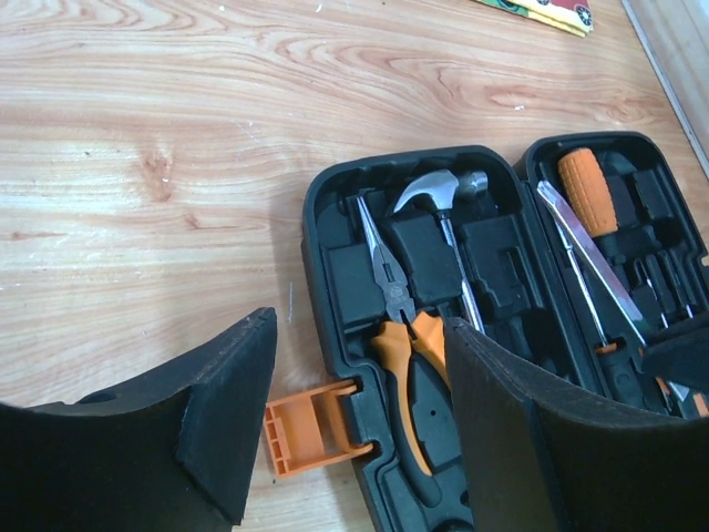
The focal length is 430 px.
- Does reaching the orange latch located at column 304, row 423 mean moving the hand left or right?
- Left
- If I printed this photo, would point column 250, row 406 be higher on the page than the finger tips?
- No
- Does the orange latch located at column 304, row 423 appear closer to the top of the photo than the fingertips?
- No
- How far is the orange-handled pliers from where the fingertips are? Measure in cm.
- Approximately 8.6 cm
